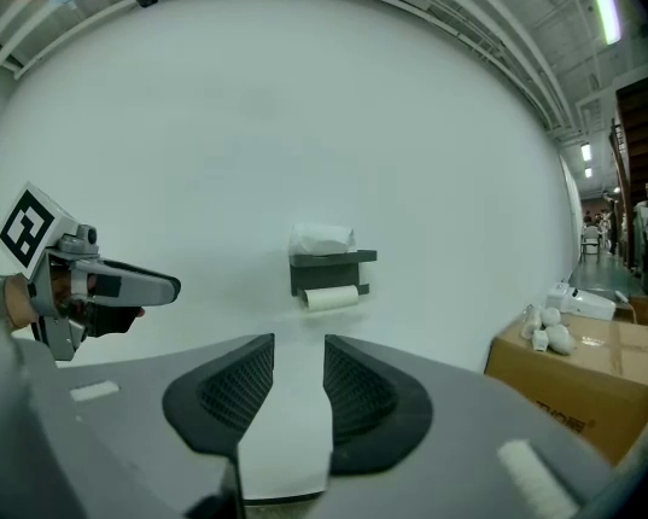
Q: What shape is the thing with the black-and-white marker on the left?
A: A cube
Q: So how far away from us is the spot at pixel (x=199, y=99) in this picture (inches)?
A: Close to 11.6 inches.
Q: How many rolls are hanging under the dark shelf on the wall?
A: One
Q: Estimate depth: the wall holder at (x=330, y=263). Give it in inches.
A: About 13.3 inches.
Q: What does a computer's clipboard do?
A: Temporarily stores copied or cut data
Q: Is the camera more than 10 inches away from the toilet paper roll at (x=332, y=298)?
A: yes
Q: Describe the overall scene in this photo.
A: A gripper with dark textured fingers points toward a plain white wall, where a dark holder carries a white paper roll with something white resting on top. Another handheld gripper with a black-and-white marker cube comes in from the left. On the right, a cardboard box has white items on it, and a long indoor space stretches away behind.
